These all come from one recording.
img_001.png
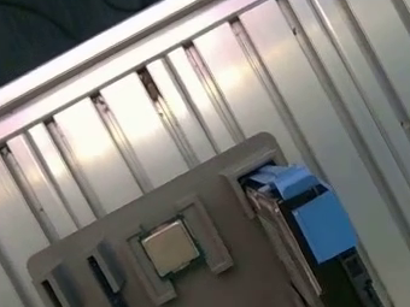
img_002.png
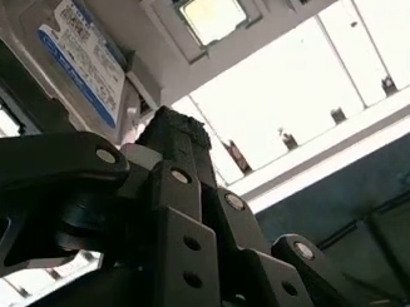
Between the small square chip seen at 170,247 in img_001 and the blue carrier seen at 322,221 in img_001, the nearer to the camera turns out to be the blue carrier.
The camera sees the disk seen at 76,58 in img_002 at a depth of 0.247 meters.
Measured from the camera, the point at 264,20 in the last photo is 0.336 meters away.
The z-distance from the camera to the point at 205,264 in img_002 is 0.093 meters.
